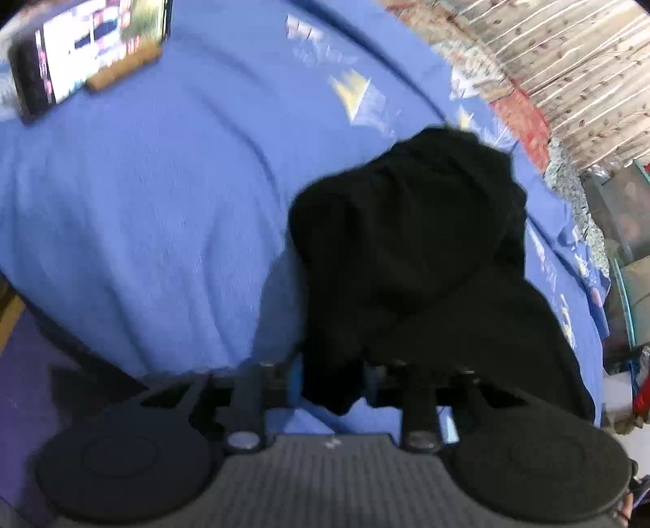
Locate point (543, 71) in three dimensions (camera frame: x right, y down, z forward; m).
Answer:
(0.912, -0.902, 0.837)

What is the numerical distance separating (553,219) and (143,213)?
769 millimetres

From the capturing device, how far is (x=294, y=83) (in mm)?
228

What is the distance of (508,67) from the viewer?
0.929 m

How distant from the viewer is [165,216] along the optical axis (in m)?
0.133

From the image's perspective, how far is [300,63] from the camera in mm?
247

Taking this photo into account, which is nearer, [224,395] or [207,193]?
[224,395]

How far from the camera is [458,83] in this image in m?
0.481

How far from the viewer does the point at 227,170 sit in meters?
0.164

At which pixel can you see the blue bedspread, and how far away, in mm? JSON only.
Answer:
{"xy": [142, 195], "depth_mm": 129}

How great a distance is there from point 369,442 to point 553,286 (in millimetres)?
610

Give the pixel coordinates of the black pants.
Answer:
[410, 260]

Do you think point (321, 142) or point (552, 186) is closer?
point (321, 142)

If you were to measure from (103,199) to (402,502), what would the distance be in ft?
0.537

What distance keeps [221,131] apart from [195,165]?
0.037 meters

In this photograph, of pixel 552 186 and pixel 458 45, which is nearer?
pixel 458 45

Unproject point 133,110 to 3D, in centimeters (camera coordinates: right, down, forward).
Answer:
(-12.9, -10.9, 14.1)

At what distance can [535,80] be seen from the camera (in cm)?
89.8

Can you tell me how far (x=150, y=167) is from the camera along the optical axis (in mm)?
136
